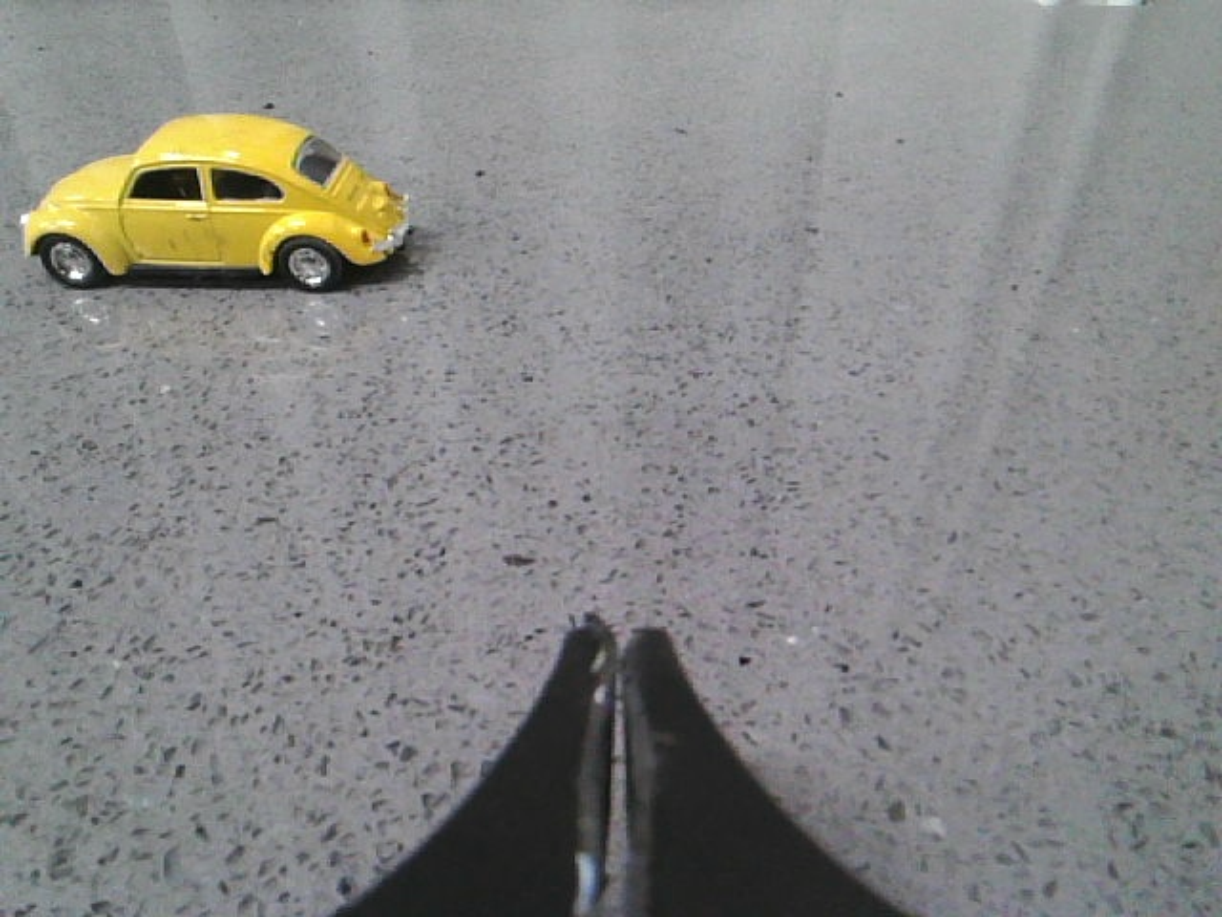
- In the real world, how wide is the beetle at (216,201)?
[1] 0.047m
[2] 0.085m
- [1] 0.047m
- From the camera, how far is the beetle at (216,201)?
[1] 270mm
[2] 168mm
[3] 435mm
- [1] 270mm
